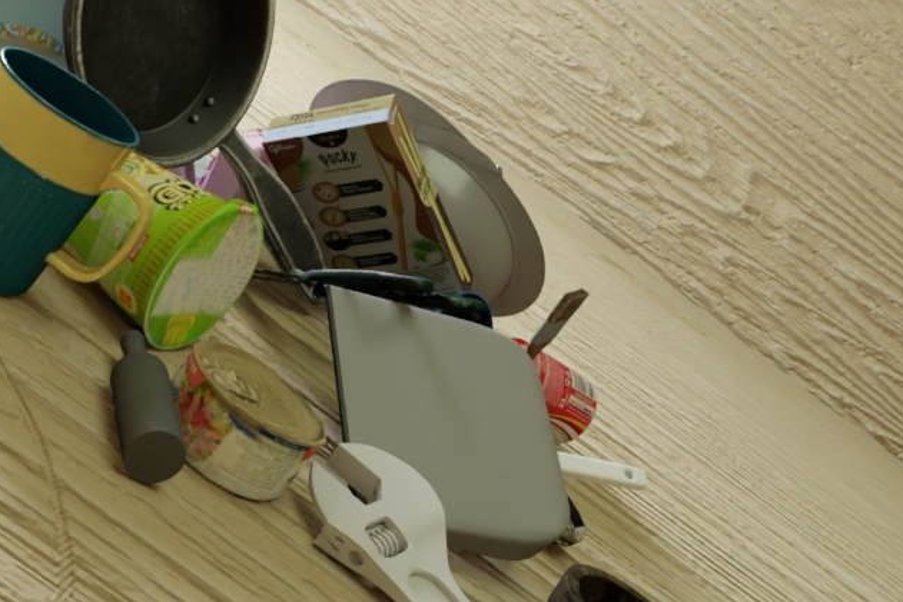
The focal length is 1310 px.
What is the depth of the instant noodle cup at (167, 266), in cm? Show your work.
Endpoints: (252, 205), (149, 345)
Physical size ≈ 10.3 cm
Size in the image = √((252 - 149)² + (345 - 205)²) = 174 px
Depth = focal length × physical size / size in the image = 1310 × 10.3 / 174 = 77.5 cm
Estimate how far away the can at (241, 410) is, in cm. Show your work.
Endpoints: (177, 374), (300, 471)
Physical size ≈ 8.3 cm
Size in the image = √((300 - 177)² + (471 - 374)²) = 157 px
Depth = focal length × physical size / size in the image = 1310 × 8.3 / 157 = 69.3 cm
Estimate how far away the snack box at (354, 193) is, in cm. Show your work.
Endpoints: (362, 98), (443, 292)
Physical size ≈ 16.3 cm
Size in the image = √((443 - 362)² + (292 - 98)²) = 210 px
Depth = focal length × physical size / size in the image = 1310 × 16.3 / 210 = 101.7 cm
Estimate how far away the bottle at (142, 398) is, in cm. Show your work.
Endpoints: (130, 330), (158, 484)
Physical size ≈ 7.9 cm
Size in the image = √((158 - 130)² + (484 - 330)²) = 157 px
Depth = focal length × physical size / size in the image = 1310 × 7.9 / 157 = 65.9 cm
